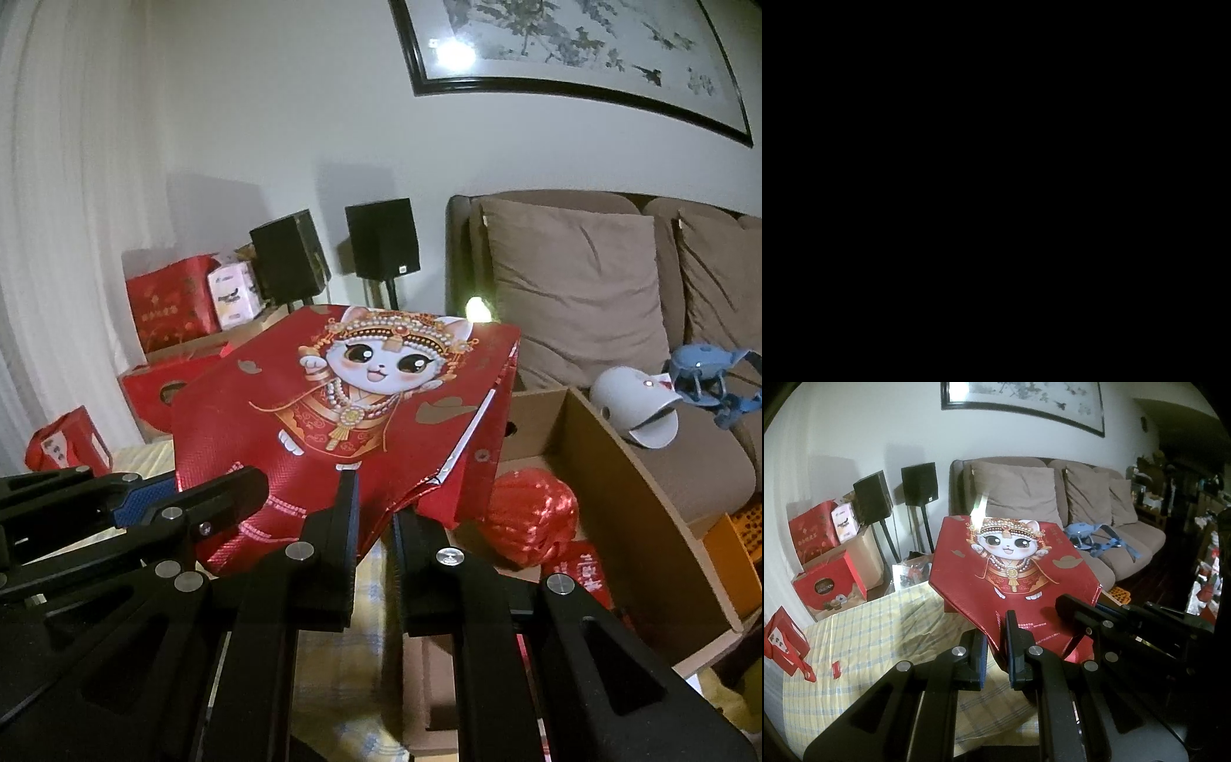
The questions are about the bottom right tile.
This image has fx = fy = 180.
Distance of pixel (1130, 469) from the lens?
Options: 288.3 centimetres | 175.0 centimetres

175.0 centimetres

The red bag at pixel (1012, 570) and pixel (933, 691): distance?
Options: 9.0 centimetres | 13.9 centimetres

13.9 centimetres

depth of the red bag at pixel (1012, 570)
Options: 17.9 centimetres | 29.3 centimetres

17.9 centimetres

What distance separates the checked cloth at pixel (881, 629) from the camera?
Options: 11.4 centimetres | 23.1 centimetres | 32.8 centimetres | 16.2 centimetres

32.8 centimetres

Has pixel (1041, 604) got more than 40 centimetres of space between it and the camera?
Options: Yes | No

No

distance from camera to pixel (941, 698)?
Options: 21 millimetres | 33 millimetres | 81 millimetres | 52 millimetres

52 millimetres

